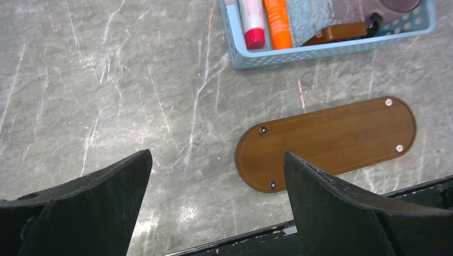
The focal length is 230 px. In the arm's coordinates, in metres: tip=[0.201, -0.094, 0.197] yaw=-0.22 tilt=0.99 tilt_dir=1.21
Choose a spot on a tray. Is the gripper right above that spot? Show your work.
Tray: at (331, 136)
Where the gripper would land: (193, 151)
Error right in the picture ≈ 0.202 m
Error up in the picture ≈ 0.026 m
Picture right, in the arm's axes = (cos(yaw), sin(yaw)) = (cos(-0.22), sin(-0.22)) = (0.976, -0.218)
Picture up, in the arm's axes = (-sin(yaw), cos(yaw)) = (0.218, 0.976)
Move = error right × picture right + error up × picture up = 0.202 × (0.976, -0.218) + 0.026 × (0.218, 0.976) = (0.203, -0.019) m
New position = tip + move = (0.201, -0.094) + (0.203, -0.019) = (0.404, -0.113) m
Distance to move = √(0.203² + (-0.019)²) = 0.204 m
Lined up (within 0.02 m)? 0.204 ≥ 0.02, so no
